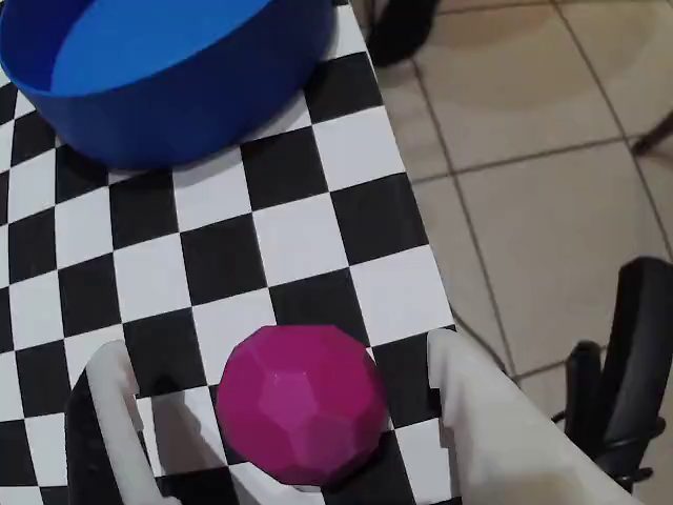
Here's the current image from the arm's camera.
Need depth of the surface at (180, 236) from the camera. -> roughly 14.2 cm
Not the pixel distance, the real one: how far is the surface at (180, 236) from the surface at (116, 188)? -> roughly 2.7 cm
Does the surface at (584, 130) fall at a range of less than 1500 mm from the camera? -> yes
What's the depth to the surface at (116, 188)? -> roughly 14.7 cm
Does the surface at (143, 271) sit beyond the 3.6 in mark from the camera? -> yes
